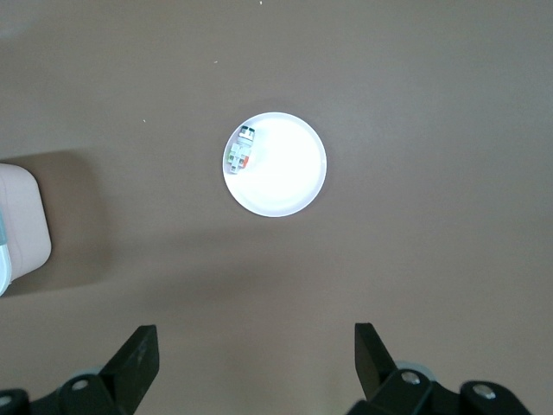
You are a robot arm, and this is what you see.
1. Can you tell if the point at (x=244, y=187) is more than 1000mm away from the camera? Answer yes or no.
no
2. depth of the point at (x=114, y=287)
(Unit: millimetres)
641mm
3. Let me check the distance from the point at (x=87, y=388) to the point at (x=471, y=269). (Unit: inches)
26.5in
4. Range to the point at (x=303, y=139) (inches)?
23.7in
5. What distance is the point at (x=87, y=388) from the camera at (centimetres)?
10.2cm
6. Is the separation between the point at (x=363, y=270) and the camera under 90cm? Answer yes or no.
yes
